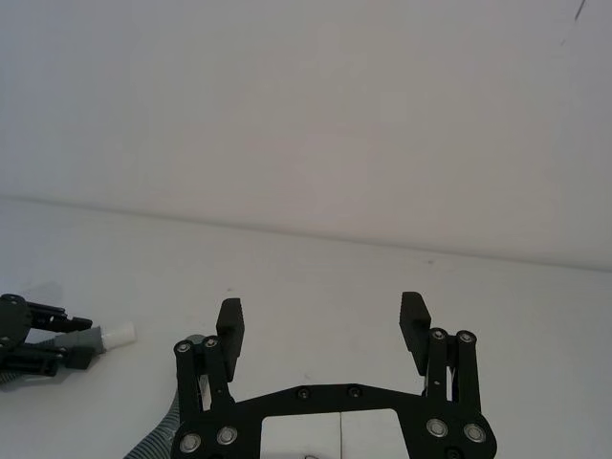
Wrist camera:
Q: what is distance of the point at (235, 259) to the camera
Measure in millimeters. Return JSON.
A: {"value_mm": 517}
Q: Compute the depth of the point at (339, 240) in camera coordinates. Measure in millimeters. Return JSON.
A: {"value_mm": 607}
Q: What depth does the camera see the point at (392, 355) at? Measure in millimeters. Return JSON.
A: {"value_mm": 382}
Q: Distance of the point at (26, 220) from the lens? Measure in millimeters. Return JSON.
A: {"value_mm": 605}
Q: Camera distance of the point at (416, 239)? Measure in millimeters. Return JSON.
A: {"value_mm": 594}
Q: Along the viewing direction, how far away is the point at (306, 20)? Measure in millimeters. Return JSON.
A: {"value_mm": 474}
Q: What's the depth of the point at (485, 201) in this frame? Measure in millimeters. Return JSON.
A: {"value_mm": 548}
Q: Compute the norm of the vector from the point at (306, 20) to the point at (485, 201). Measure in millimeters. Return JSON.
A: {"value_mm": 352}
